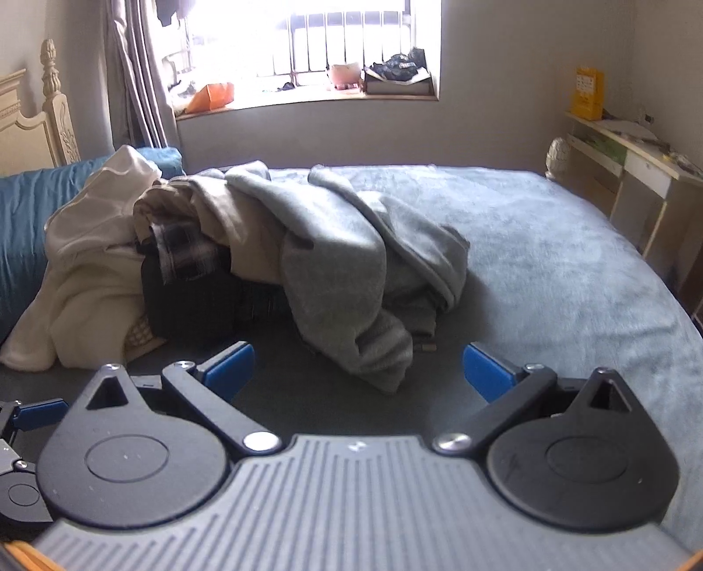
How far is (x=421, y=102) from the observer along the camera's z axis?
4.906 feet

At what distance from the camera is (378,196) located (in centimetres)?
56.8

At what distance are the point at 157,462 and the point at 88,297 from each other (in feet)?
1.69

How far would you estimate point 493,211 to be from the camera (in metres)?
0.81

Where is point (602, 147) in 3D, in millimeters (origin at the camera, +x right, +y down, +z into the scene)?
(1185, -633, 1189)

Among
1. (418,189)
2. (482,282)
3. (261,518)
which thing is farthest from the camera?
(418,189)

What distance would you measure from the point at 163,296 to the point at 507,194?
91.0cm

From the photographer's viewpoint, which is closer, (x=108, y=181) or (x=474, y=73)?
(x=108, y=181)

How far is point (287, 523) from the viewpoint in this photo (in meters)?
0.04

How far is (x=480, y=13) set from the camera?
118.5cm

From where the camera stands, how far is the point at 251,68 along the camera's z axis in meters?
1.99

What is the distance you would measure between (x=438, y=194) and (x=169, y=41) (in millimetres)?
2162

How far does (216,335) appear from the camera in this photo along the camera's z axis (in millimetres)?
417

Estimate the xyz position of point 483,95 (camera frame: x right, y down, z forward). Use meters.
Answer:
(0.637, -0.934, 1.422)

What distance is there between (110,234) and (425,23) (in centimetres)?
198.0

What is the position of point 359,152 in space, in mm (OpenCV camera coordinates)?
(3, -658, 1656)

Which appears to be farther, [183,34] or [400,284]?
[183,34]

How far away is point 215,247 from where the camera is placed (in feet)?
1.34

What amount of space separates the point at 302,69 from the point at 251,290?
2.20 metres

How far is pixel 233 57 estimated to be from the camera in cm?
192.8

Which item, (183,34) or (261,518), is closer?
(261,518)

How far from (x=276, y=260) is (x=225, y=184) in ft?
0.49

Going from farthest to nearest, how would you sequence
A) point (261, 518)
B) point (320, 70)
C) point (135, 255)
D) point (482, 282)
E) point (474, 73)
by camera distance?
point (320, 70)
point (474, 73)
point (482, 282)
point (135, 255)
point (261, 518)
